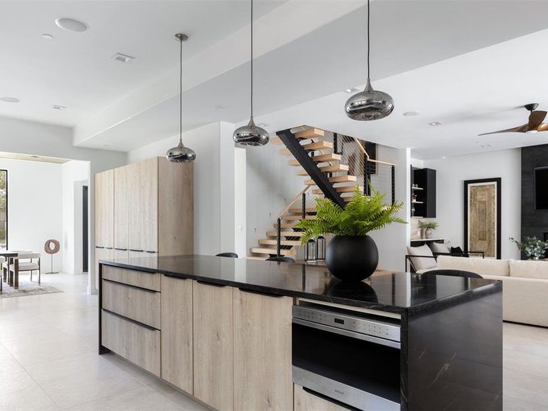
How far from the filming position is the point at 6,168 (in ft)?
32.5

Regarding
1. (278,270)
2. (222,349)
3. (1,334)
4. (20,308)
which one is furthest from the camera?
(20,308)

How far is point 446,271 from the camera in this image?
2.93m

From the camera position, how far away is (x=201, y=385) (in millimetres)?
2633

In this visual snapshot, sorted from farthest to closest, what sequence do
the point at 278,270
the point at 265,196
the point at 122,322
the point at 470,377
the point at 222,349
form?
1. the point at 265,196
2. the point at 122,322
3. the point at 278,270
4. the point at 222,349
5. the point at 470,377

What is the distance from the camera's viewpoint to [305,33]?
9.93 ft

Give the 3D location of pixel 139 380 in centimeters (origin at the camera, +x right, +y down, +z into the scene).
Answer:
(-105, 136, 322)

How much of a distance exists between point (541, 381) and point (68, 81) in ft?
18.7

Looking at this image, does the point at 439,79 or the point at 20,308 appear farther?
the point at 20,308

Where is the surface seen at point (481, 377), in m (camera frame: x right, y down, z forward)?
(1.06, 0.88, 2.08)

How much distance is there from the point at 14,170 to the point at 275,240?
21.7 ft

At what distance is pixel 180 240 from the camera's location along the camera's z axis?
19.6 feet

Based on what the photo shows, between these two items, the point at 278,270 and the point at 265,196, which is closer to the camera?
the point at 278,270

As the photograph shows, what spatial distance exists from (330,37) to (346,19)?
0.27 meters

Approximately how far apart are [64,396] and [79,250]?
323 inches

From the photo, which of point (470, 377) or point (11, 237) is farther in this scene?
point (11, 237)

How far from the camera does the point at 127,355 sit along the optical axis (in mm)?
3434

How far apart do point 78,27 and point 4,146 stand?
396 centimetres

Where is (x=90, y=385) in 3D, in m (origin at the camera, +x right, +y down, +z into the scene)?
(-1.39, 1.37, 3.14)

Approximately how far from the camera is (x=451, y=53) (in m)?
3.28

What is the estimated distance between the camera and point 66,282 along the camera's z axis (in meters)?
8.91

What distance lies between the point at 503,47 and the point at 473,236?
268 inches

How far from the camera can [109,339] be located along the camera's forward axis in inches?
147
